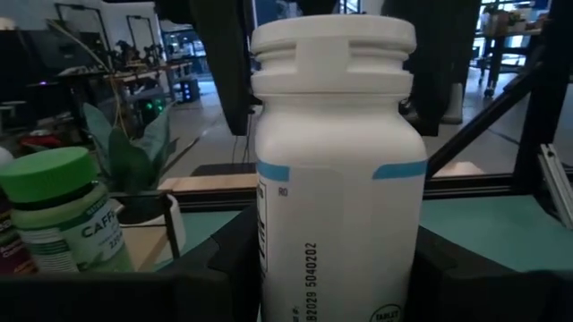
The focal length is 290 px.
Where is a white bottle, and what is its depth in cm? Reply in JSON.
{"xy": [341, 151], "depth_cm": 5.7}
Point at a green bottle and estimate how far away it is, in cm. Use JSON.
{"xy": [64, 219], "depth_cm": 16.3}
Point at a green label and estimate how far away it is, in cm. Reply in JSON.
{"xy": [74, 246], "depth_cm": 16.9}
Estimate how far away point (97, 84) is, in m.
3.546
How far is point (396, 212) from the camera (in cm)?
6.3
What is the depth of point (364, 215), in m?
0.061
